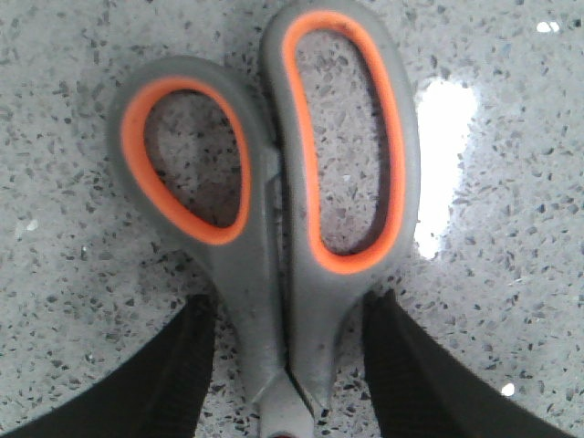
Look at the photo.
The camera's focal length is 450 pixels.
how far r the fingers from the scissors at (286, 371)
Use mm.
Roughly 14 mm
